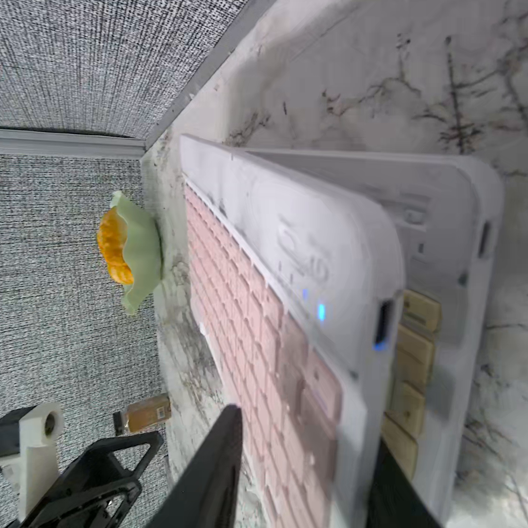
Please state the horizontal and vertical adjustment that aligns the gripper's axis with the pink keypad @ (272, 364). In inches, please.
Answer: left: 0.3; up: 0.4
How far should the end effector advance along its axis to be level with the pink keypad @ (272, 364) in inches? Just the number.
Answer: 0.6
